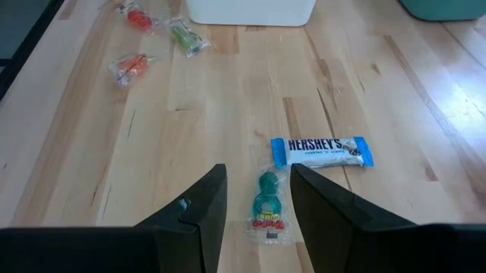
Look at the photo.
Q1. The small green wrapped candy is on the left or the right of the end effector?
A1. right

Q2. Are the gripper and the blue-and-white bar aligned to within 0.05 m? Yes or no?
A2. No.

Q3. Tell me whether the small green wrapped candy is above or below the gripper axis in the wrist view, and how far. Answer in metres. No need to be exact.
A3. 0.07 down

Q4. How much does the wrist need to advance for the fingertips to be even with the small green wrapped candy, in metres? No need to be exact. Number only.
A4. 0.08

